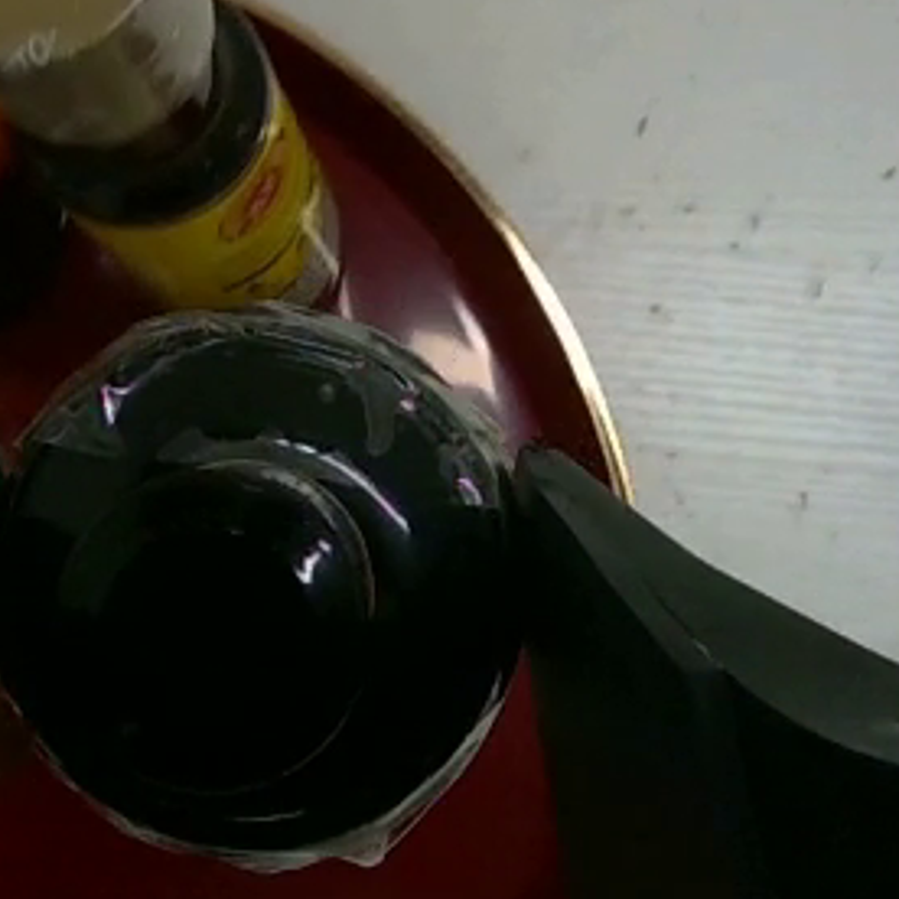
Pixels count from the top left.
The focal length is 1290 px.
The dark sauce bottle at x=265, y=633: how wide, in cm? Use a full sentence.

Width-wise, the dark sauce bottle at x=265, y=633 comes in at 4.8 cm.

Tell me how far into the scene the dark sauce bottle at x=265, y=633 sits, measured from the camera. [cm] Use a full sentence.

The camera is separated from the dark sauce bottle at x=265, y=633 by 10.5 cm.

